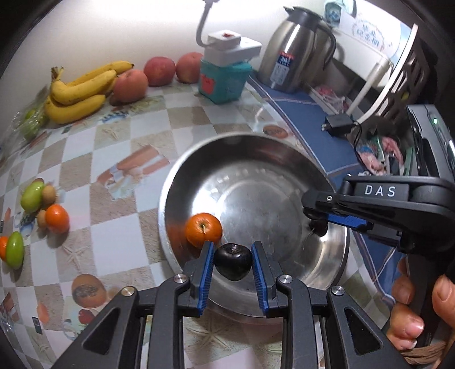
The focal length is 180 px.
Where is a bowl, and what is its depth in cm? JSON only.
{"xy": [250, 180], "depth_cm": 24.0}
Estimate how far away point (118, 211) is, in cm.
17.9
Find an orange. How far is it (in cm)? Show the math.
Location: (202, 227)
Opposite edges: (185, 235), (221, 224)
Apparent size = √((221 − 185)² + (235 − 224)²) = 38 px
Real size ≈ 3.7 cm
Distance from the camera = focal length × real size / apparent size = 180 × 3.7 / 38 = 17.5 cm
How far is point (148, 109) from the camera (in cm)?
26.4
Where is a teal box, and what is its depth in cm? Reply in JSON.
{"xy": [221, 83], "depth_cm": 26.8}
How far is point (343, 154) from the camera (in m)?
0.338
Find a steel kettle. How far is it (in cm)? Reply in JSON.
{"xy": [273, 68], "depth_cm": 36.0}
